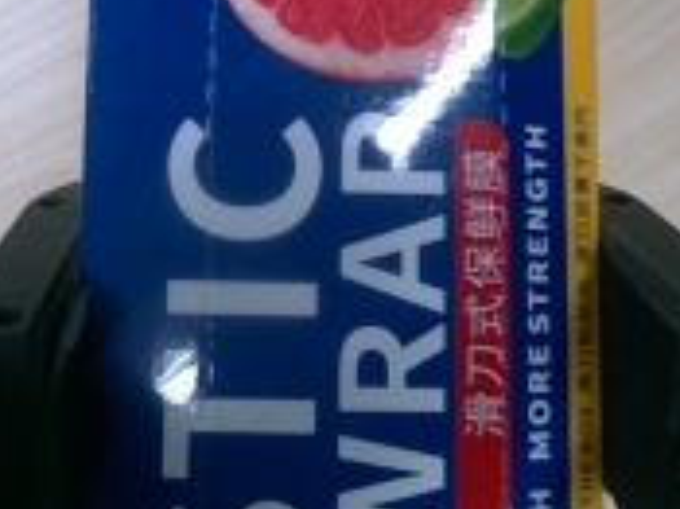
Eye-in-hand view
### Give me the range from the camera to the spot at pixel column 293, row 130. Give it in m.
Somewhere near 0.083 m.

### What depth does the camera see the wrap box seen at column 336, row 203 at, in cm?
Around 8.3 cm.

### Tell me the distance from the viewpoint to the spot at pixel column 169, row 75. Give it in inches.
Its depth is about 3.2 in.

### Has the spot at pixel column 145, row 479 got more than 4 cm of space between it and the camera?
Yes.

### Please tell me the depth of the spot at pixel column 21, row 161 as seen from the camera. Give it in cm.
I'd estimate 25.4 cm.

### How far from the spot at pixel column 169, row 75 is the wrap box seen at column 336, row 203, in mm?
About 21 mm.

